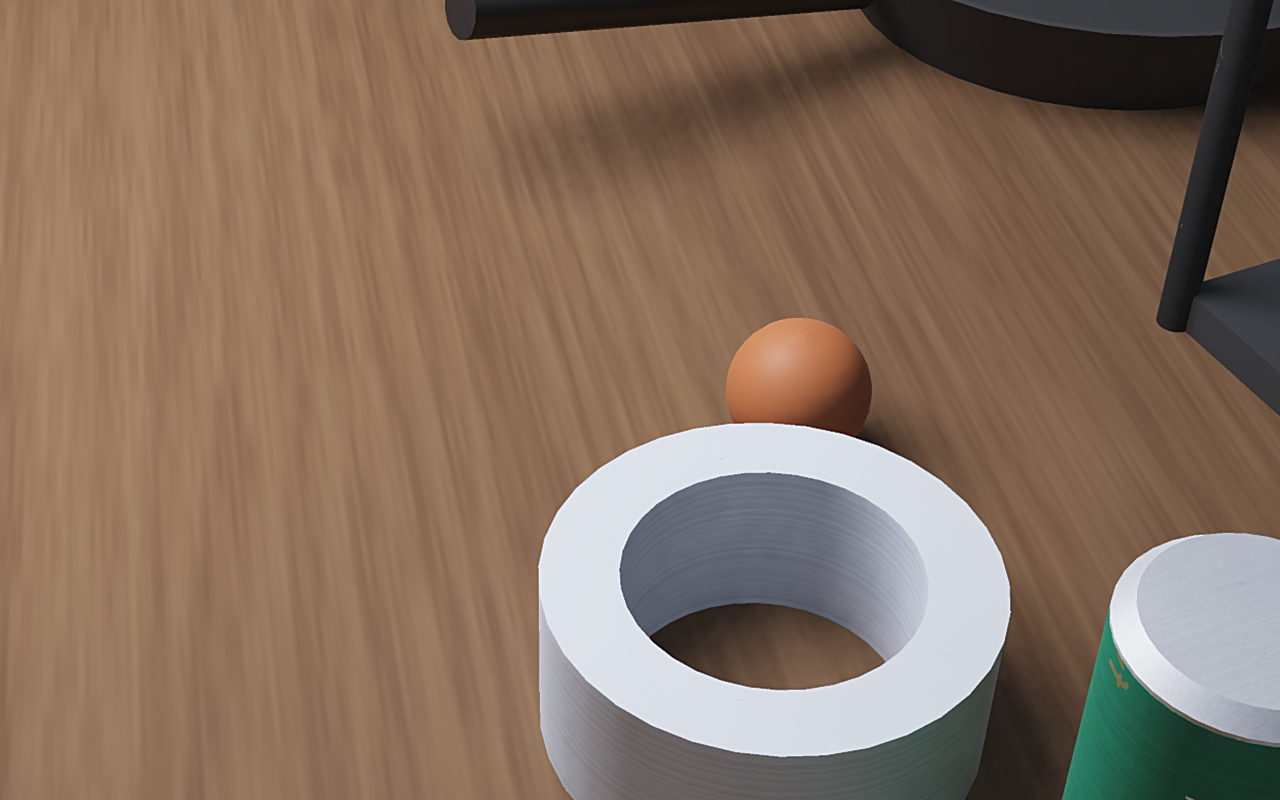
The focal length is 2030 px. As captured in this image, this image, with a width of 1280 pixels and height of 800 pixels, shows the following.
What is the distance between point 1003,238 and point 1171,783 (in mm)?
353

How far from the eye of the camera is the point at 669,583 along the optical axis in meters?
0.540

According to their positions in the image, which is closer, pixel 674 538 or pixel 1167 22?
pixel 674 538

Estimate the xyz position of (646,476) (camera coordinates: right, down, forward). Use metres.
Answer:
(0.002, 0.020, 0.524)

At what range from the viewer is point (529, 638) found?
54.4 centimetres

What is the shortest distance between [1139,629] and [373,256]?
37.0 centimetres

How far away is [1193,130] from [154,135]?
38.2cm

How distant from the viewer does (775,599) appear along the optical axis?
1.821 ft

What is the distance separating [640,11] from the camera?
705 millimetres

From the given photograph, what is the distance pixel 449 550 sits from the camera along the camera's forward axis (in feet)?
1.868

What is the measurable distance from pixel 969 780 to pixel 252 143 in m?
0.368

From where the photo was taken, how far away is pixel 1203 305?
645 millimetres

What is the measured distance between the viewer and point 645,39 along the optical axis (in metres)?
0.794

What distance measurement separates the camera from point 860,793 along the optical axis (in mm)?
465

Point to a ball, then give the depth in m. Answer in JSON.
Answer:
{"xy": [800, 378], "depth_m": 0.573}

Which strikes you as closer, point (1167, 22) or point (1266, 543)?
point (1266, 543)

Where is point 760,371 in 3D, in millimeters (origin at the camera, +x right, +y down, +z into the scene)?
(34, -8, 578)

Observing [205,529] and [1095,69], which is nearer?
[205,529]
